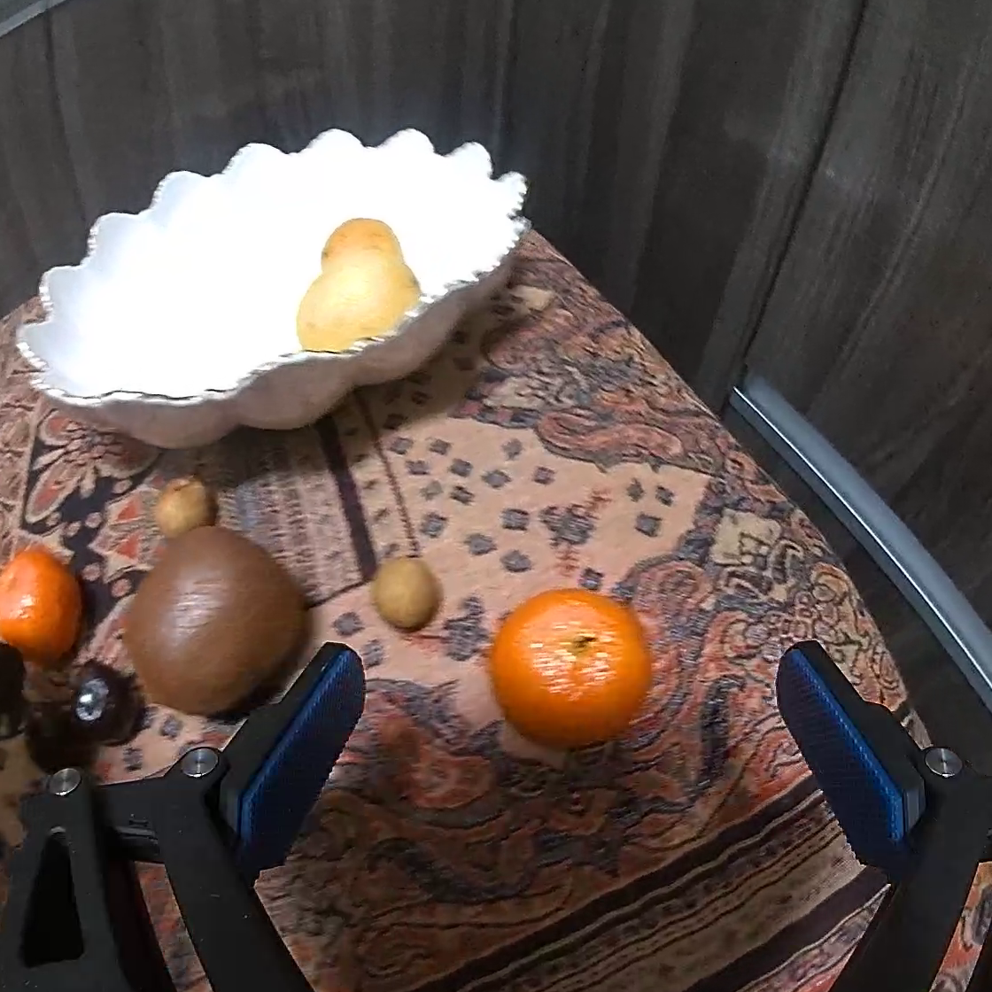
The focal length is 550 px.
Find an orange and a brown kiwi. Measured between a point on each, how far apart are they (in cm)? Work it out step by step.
Orange: at (569, 663), depth ≈ 13.9 cm
Brown kiwi: at (214, 619), depth ≈ 12.7 cm
Gap in the image plane ≈ 9.9 cm
Depth gap = 13.9 - 12.7 = 1.2 cm
Distance = √(gap in the image plane² + depth gap²) = √(9.9² + 1.2²) = 10.0 cm
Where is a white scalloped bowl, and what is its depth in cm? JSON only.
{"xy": [165, 339], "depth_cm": 24.4}
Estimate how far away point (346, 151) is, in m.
0.31
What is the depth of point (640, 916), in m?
0.12
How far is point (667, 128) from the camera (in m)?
0.31
